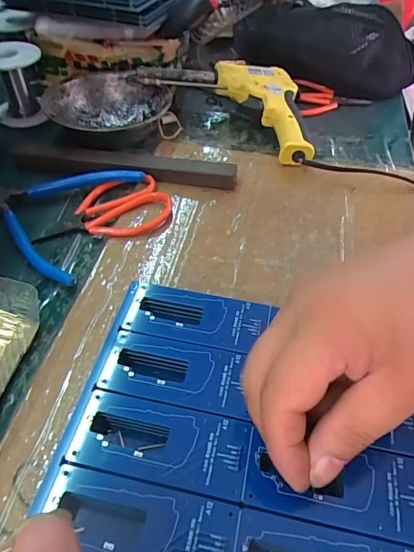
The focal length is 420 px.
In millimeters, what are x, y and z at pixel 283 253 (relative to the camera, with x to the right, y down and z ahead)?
(61, -18, 340)

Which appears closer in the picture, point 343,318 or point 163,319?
point 343,318

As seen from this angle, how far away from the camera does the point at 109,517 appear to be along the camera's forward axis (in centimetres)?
19.8

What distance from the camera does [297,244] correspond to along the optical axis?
0.346m

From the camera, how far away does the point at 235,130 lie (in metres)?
0.464

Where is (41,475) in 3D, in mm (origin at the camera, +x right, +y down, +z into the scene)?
(-88, 106, 227)

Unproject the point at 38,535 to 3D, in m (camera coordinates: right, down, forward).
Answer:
(-0.053, 0.082, 0.135)

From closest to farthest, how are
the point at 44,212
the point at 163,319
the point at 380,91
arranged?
1. the point at 163,319
2. the point at 44,212
3. the point at 380,91

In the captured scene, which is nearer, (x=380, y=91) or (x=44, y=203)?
(x=44, y=203)

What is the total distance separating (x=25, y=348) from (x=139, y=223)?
13.9 cm

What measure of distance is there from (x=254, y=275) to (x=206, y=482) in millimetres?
159

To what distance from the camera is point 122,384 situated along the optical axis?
9.54 inches

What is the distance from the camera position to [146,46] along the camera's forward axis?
45.4 centimetres

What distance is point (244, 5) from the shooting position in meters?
0.469

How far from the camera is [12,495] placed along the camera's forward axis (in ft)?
0.721

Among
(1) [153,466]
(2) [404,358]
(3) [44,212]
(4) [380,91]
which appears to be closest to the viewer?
(2) [404,358]

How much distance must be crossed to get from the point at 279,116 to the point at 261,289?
21.1 cm

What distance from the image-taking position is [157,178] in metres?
0.393

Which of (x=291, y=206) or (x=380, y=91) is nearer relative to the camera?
(x=291, y=206)

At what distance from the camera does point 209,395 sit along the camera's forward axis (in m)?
0.239

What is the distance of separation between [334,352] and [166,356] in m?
0.113

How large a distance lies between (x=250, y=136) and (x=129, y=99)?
0.471ft

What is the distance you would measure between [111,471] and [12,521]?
2.20 inches
